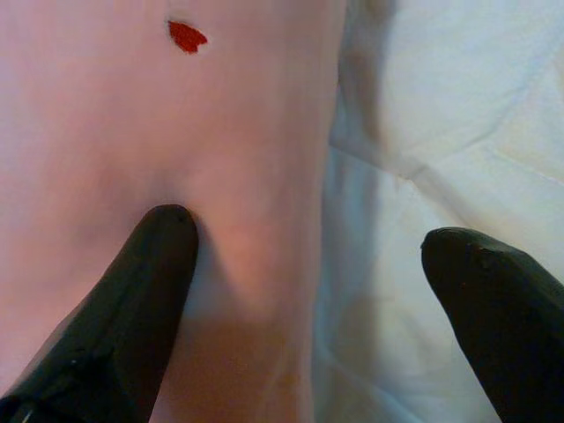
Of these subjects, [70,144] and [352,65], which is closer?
[70,144]

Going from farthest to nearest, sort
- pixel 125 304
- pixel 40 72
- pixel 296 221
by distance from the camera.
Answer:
1. pixel 296 221
2. pixel 40 72
3. pixel 125 304

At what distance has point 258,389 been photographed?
98mm

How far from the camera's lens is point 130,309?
0.207ft

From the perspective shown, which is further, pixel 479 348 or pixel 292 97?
pixel 292 97

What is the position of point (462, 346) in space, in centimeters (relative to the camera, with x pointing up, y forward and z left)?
(-3.4, 8.8, -4.5)

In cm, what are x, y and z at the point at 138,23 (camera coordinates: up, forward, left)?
(4.4, 8.4, 3.4)

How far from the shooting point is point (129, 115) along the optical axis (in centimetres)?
9.0

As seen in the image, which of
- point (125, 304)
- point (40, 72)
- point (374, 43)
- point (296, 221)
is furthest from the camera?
point (374, 43)

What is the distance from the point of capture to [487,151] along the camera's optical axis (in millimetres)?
140

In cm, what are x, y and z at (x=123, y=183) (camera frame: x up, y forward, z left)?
(0.7, 9.3, 4.1)

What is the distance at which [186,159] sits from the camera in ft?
0.31

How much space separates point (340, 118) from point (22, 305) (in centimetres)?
15.1

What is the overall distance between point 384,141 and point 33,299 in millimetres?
146

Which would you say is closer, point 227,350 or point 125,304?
point 125,304

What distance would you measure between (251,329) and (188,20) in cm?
8.1

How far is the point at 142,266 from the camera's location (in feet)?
0.23

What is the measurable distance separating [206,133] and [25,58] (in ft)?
0.15

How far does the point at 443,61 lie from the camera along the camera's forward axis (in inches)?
6.34

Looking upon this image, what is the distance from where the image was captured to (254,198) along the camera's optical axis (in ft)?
0.33

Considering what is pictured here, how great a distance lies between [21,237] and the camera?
3.68 inches

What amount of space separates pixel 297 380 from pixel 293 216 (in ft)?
0.16

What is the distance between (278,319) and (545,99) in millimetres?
128
